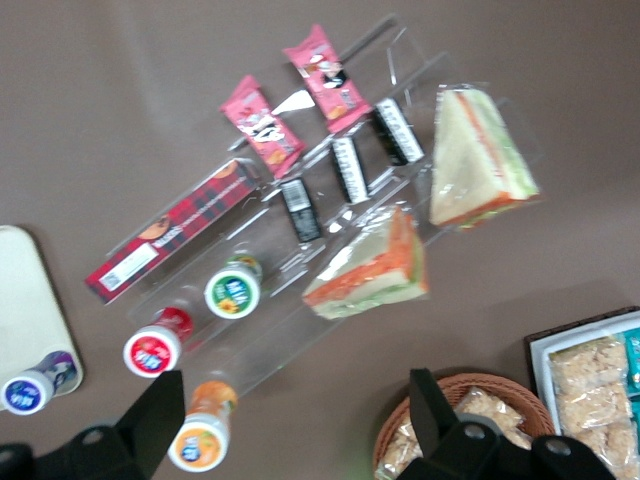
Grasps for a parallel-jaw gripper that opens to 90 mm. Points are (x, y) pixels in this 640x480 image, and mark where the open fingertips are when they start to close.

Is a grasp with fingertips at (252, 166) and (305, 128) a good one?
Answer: No

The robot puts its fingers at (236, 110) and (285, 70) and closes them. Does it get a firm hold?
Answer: No

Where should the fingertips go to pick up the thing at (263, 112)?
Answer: [[221, 117], [285, 114]]

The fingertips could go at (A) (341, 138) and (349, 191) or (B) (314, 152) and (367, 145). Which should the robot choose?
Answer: B

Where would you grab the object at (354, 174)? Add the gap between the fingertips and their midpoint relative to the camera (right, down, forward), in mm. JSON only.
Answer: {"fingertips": [[326, 177], [368, 164]], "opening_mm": 52, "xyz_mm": [27, -82, 453]}

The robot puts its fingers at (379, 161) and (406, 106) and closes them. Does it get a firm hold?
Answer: Yes

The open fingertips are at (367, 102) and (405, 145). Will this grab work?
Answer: No

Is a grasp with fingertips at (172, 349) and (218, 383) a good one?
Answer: No

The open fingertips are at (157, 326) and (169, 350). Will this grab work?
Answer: No

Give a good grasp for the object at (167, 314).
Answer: [[133, 321], [187, 362]]

